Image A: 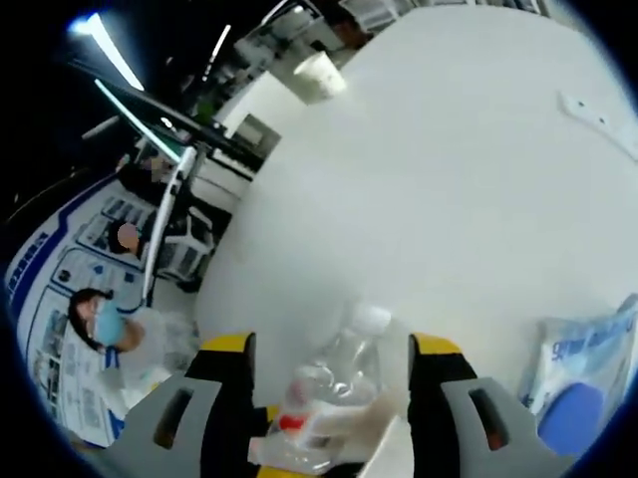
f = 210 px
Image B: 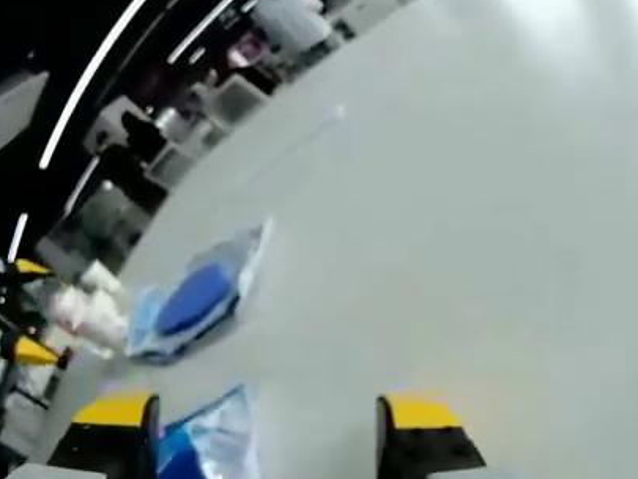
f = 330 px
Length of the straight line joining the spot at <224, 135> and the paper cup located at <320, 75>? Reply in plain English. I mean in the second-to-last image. The real-world distance between the spot at <224, 135> and the paper cup located at <320, 75> is approximately 25.1 cm.
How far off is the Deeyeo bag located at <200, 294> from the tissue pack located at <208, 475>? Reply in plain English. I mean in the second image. The straight-line distance between the tissue pack located at <208, 475> and the Deeyeo bag located at <200, 294> is 20.8 cm.
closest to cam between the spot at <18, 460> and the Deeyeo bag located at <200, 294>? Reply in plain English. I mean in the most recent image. Of the two, the spot at <18, 460> and the Deeyeo bag located at <200, 294>, the one nearest the camera is the Deeyeo bag located at <200, 294>.
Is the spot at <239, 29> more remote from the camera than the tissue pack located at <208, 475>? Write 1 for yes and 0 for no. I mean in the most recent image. 1
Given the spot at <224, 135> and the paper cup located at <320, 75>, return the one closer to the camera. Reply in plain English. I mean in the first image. Looking at the spot at <224, 135> and the paper cup located at <320, 75>, the camera sits closer to the paper cup located at <320, 75>.
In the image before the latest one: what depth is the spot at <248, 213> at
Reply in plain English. The estimated depth of the spot at <248, 213> from the camera is 35.8 cm.
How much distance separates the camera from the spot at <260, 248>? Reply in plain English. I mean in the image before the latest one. Looking through the camera, the spot at <260, 248> is about 29.3 cm away.
